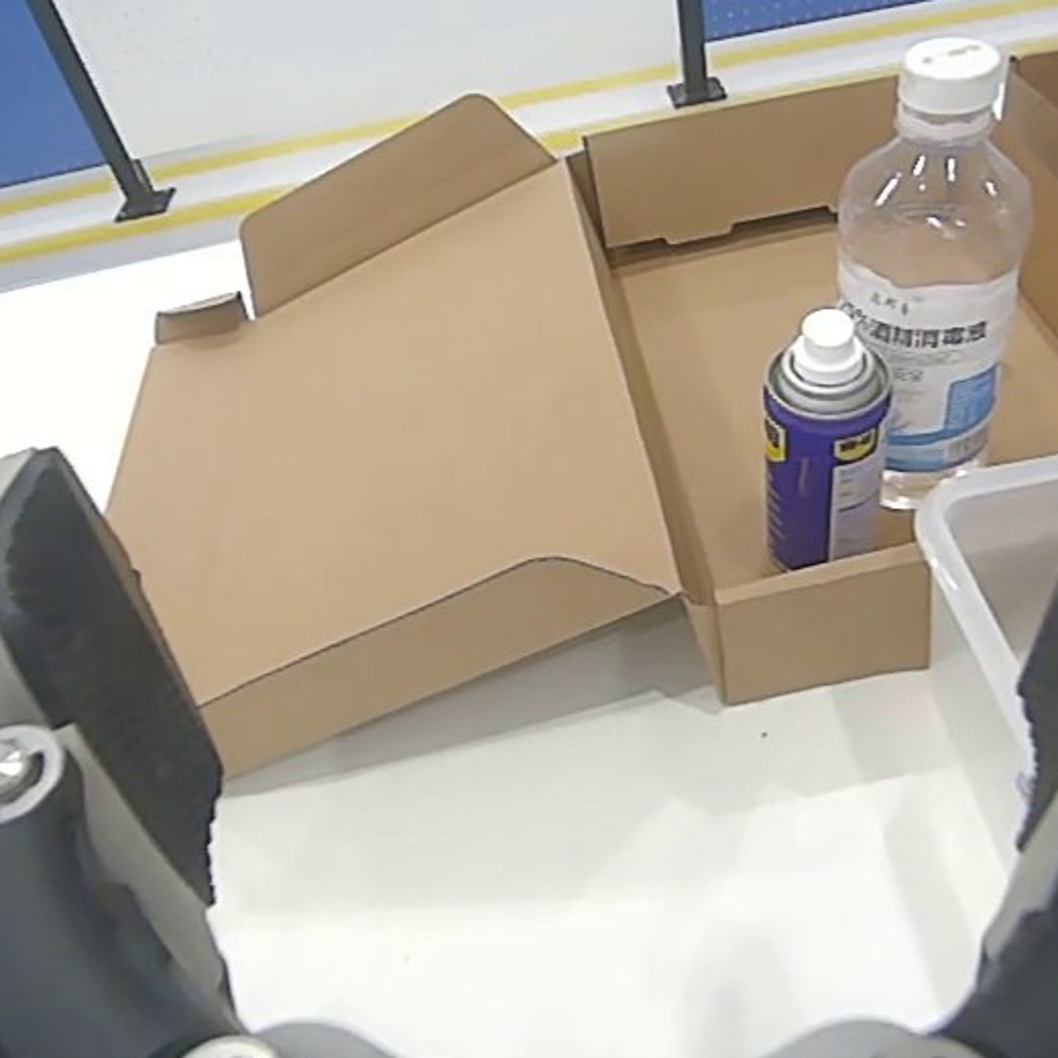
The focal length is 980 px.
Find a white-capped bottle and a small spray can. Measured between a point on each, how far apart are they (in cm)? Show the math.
White-capped bottle: at (938, 208), depth ~ 31.8 cm
Small spray can: at (831, 387), depth ~ 32.8 cm
Gap in the image plane ~ 6.7 cm
Depth gap = 32.8 - 31.8 = 1.0 cm
Distance = sqrt(gap in the image plane**2 + depth gap**2) = sqrt(6.7**2 + 1.0**2) = 6.8 cm
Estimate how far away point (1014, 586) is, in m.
0.33
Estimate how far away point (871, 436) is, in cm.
33.8
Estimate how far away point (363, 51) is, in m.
2.38
